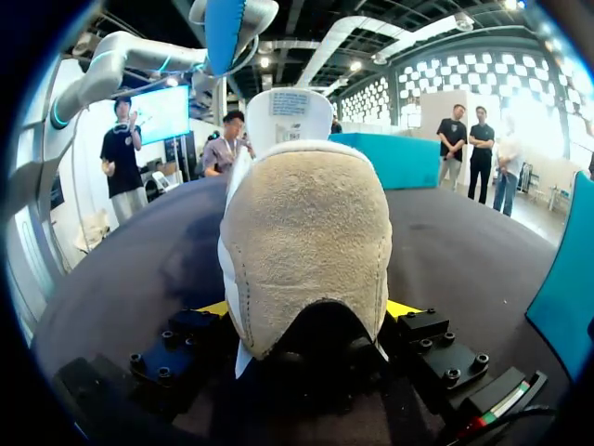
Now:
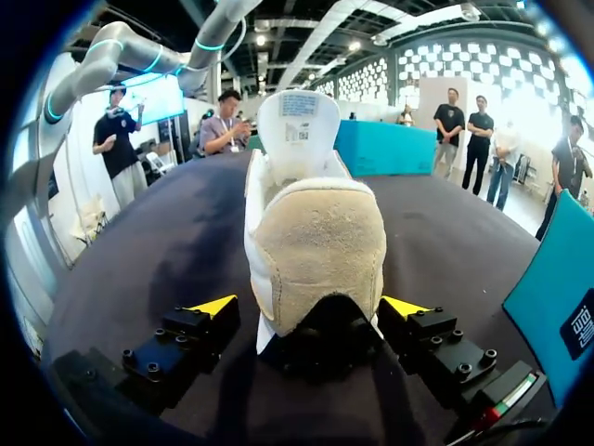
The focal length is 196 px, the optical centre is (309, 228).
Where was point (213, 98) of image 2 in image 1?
[219, 120]
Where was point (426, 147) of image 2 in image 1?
[431, 157]
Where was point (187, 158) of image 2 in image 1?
[193, 179]
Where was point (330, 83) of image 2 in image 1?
[334, 104]
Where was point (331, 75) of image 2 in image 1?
[334, 97]
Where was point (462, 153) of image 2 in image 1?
[466, 168]
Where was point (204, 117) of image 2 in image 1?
[210, 138]
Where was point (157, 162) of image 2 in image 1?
[163, 181]
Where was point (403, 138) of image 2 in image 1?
[407, 149]
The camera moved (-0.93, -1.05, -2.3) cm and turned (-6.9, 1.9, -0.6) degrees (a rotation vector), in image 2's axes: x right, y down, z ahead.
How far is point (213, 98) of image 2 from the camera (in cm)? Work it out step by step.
In image 1: (219, 120)
Lens distortion: too large to triangulate
Depth by eye ≈ 426.7 cm
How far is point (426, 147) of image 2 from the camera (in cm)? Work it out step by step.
In image 1: (431, 157)
Lens distortion: too large to triangulate
Depth by eye ≈ 46.3 cm
